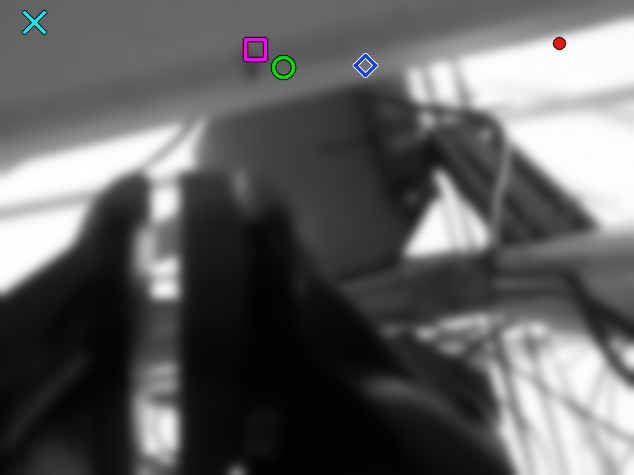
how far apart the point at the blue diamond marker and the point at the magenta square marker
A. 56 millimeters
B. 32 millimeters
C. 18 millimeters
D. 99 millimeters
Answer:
C.
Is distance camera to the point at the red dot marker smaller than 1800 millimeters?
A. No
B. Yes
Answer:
B.
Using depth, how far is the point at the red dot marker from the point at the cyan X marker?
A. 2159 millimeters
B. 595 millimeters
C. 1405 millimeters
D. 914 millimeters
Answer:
D.
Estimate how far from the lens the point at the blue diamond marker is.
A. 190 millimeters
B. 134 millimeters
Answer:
B.
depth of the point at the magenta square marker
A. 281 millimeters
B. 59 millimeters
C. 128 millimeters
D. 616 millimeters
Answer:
C.
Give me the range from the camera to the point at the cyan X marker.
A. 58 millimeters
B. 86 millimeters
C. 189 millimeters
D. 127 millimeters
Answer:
D.
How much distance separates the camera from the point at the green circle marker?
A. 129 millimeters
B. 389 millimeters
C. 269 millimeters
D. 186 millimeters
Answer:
A.
